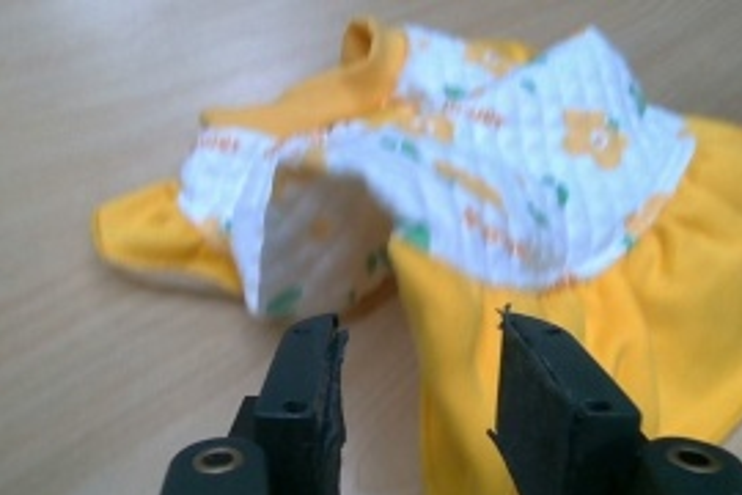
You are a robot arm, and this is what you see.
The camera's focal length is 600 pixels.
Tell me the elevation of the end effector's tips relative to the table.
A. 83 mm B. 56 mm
A
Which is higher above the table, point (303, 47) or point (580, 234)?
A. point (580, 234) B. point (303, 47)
A
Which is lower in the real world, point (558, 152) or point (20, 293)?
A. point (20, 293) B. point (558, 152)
A
